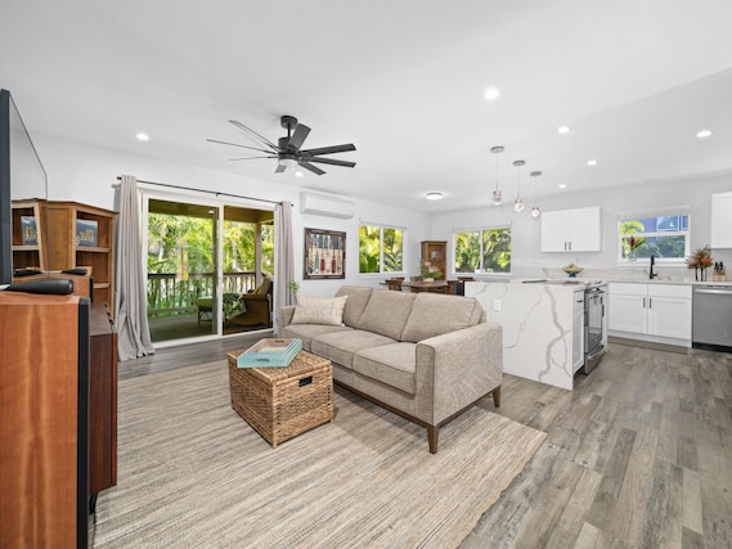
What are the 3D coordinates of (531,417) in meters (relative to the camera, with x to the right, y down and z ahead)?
(1.24, 1.06, 2.26)

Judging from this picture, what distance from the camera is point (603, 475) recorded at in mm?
1632

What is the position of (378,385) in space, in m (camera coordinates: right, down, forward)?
(0.10, 0.78, 2.20)

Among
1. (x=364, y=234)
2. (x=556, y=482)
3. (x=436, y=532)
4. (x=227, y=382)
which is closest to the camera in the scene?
(x=436, y=532)

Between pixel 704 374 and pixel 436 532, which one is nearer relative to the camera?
pixel 436 532

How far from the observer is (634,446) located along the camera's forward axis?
187cm

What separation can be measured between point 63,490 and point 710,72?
3.92 meters

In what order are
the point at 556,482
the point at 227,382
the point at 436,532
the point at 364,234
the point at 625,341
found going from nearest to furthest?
the point at 436,532 → the point at 556,482 → the point at 227,382 → the point at 625,341 → the point at 364,234

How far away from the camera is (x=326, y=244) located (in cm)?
591

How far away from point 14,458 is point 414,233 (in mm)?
7346

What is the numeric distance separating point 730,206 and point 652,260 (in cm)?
109

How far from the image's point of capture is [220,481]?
1.69 metres

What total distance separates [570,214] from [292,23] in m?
5.48

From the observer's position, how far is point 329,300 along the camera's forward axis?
358 cm

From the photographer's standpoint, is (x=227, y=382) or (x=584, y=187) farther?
(x=584, y=187)

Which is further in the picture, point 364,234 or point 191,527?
point 364,234

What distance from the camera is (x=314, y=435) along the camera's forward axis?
208 cm

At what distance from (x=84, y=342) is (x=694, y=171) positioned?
6.39 metres

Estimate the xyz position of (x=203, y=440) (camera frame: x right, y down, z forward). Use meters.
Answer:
(-1.03, 1.06, 2.07)

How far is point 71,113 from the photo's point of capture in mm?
3014

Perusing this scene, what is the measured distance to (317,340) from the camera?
285cm

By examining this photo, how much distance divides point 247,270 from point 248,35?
17.7 feet

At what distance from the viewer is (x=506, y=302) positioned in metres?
3.13
